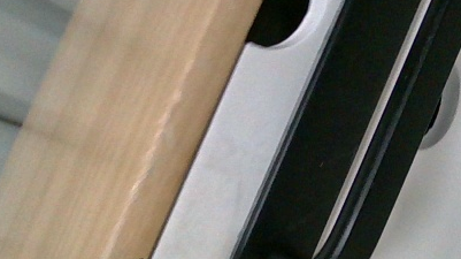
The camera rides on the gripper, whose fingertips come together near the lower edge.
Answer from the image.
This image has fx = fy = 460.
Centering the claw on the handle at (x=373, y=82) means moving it 2 cm right and 2 cm up.
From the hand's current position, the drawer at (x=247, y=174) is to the left.
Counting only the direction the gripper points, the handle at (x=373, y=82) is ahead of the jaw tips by 6 cm.
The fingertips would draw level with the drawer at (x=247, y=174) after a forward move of 4 cm.
